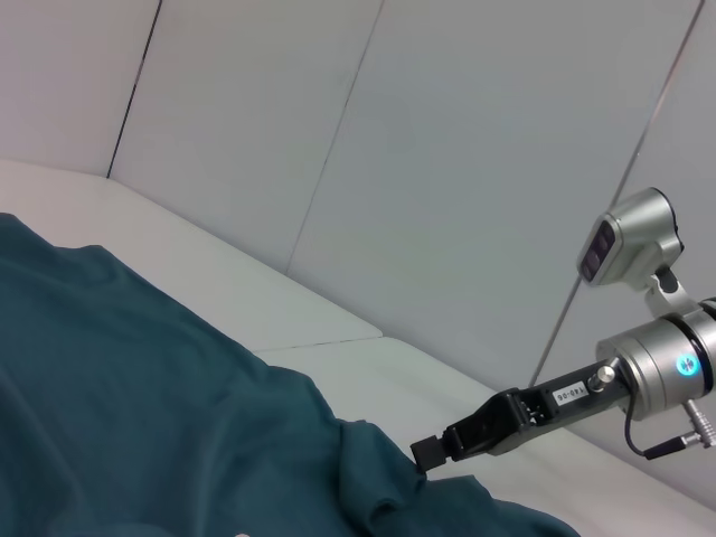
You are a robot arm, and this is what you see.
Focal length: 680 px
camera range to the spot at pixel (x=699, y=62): 71.8 cm
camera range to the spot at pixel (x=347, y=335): 80.7 cm
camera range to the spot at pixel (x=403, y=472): 45.0 cm
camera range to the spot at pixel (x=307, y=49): 96.3 cm
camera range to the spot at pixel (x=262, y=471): 42.1 cm
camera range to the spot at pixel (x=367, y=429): 48.4 cm
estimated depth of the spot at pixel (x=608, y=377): 44.5 cm
